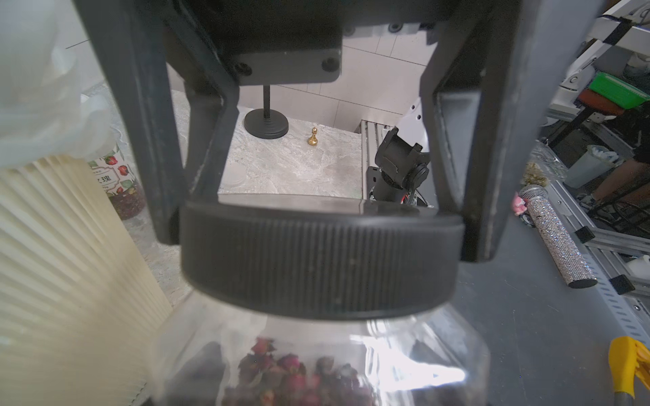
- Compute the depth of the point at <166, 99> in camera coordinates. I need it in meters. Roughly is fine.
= 0.07
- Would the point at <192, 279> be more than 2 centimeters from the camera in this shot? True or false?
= True.
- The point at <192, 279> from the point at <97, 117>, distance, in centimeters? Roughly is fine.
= 12
